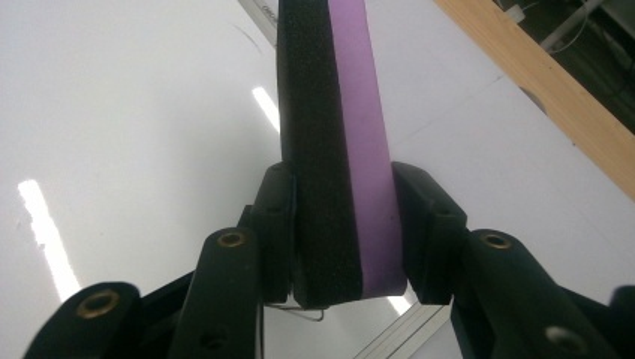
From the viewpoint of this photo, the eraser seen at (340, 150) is 10.1 cm away.
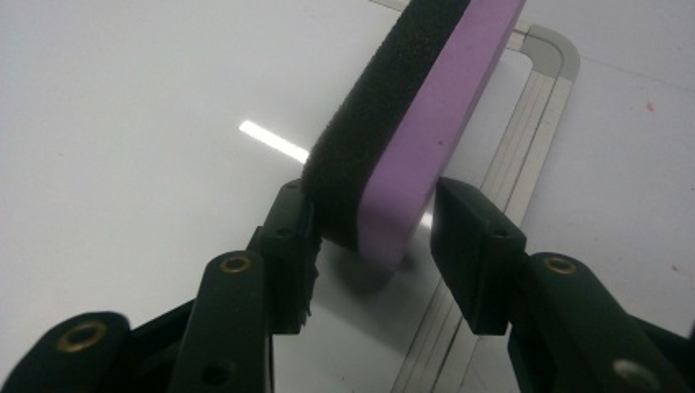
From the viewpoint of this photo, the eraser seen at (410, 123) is 8.2 cm away.
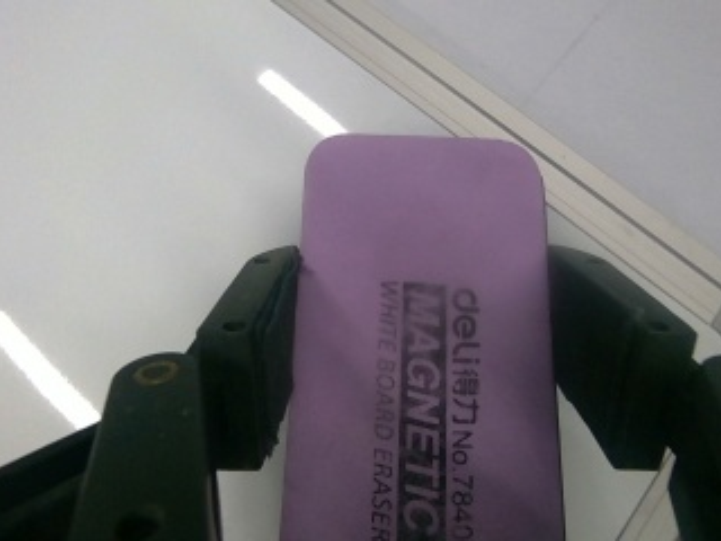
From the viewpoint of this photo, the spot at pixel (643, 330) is 6.7 cm away.
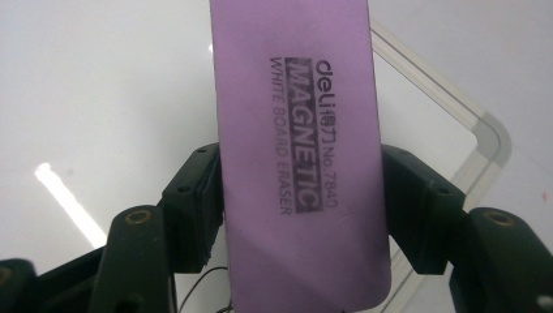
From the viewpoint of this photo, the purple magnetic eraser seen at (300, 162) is 7.6 cm away.
